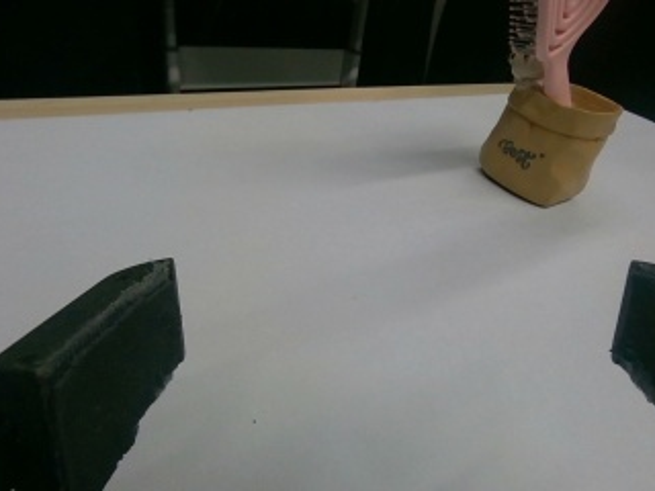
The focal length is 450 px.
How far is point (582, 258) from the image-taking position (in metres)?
0.283

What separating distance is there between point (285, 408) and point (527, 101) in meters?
0.271

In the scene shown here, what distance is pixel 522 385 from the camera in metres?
0.192

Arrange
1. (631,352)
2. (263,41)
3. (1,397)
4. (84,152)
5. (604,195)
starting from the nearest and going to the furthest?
1. (1,397)
2. (631,352)
3. (84,152)
4. (604,195)
5. (263,41)

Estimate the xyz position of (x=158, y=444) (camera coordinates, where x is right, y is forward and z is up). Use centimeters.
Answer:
(-5.6, 15.3, -6.7)

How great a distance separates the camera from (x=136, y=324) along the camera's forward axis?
0.073 meters

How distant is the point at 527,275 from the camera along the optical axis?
25.9cm

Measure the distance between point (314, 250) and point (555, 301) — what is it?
0.458 feet

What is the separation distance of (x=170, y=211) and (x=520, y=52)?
261 mm

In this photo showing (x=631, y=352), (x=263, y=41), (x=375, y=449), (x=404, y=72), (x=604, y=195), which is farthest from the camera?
(x=404, y=72)

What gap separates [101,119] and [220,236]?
18.0 centimetres

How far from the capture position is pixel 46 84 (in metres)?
1.197

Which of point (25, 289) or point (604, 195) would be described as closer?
point (25, 289)

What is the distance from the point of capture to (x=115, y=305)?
0.230 feet

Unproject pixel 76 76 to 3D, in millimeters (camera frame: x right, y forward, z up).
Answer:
(-661, 1217, 448)

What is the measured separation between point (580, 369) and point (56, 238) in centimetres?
26.6

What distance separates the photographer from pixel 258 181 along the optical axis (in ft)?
1.008

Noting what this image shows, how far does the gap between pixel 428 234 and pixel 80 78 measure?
126.4 cm

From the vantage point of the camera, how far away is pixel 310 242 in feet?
0.847

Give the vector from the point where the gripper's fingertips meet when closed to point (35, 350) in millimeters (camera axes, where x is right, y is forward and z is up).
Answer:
(-54, -55, -6)

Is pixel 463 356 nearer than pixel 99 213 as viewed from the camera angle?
Yes

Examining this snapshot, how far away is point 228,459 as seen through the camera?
0.151 meters

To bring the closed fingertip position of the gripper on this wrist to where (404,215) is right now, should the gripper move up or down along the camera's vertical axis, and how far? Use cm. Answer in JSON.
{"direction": "up", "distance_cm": 2.7}

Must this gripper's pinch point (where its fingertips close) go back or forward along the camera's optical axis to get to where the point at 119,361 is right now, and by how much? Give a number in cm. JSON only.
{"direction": "back", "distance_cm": 4.4}

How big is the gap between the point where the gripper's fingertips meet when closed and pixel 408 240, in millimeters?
164

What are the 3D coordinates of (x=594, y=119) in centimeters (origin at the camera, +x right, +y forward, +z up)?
(18.1, 28.8, 8.6)

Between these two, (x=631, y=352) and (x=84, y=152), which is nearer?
(x=631, y=352)
